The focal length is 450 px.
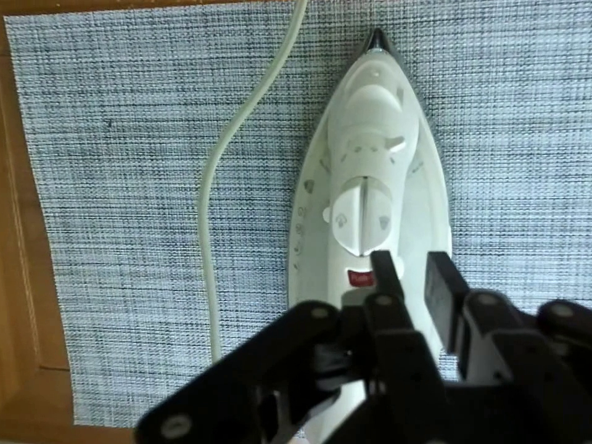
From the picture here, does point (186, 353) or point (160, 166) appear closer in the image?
point (160, 166)

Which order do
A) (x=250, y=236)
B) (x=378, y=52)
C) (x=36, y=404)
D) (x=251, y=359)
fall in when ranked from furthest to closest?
(x=36, y=404) → (x=250, y=236) → (x=378, y=52) → (x=251, y=359)

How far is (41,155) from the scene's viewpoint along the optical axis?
0.363 meters

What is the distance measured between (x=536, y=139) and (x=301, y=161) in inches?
6.06

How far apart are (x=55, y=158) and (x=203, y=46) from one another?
14.8 centimetres

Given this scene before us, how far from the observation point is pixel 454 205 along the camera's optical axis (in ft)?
0.978

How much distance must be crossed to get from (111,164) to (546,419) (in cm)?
34.3

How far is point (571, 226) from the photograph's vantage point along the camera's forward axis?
0.930ft

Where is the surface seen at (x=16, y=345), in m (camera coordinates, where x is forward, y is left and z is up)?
(0.415, 0.244, -0.108)

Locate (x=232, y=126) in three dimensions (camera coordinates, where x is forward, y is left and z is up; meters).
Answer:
(0.288, 0.039, 0.060)

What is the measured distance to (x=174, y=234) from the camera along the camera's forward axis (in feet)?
1.170

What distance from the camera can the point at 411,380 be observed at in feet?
0.285

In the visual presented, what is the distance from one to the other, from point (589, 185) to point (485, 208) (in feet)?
0.211

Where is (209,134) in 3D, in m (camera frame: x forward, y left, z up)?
(0.331, 0.062, 0.063)

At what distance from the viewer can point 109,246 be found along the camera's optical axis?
37.2 cm

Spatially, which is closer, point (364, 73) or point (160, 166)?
point (364, 73)

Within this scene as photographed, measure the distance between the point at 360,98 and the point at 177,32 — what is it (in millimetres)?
147

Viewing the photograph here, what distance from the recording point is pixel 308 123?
1.025 ft

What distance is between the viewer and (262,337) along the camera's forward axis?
111 mm

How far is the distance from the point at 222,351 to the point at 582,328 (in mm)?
305

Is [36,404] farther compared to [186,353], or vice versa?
[36,404]

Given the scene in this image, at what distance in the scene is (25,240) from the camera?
0.387 meters

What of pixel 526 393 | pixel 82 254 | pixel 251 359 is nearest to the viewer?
pixel 526 393
